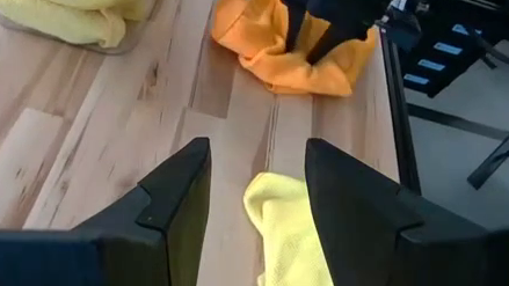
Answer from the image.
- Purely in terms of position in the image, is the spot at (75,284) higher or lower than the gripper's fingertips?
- Lower.
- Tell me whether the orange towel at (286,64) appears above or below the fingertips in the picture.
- Above.
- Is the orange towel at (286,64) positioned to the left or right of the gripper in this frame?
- Right.
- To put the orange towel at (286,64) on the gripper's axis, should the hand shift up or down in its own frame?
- Down.
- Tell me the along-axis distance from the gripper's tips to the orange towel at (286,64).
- Roughly 29cm.
